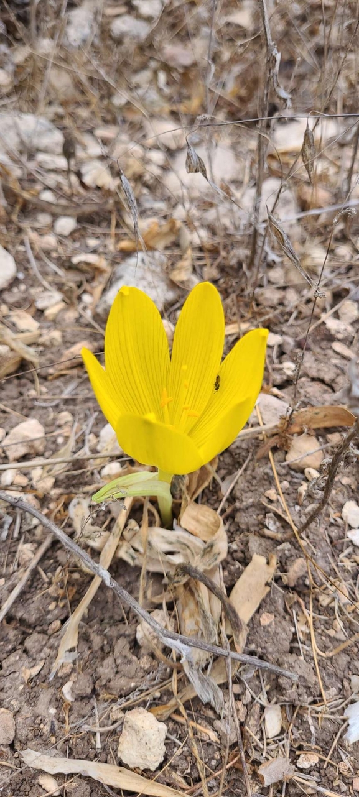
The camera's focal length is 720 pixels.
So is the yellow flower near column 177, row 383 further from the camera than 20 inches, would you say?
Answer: no
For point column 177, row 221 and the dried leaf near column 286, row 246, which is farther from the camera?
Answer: Probably point column 177, row 221.
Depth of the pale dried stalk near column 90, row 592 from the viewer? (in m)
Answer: It's roughly 0.204 meters from the lens.
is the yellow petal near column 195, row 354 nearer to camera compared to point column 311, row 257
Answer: yes
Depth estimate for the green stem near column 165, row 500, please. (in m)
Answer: Around 0.208 meters.
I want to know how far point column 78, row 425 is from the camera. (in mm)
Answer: It's about 250 millimeters away.
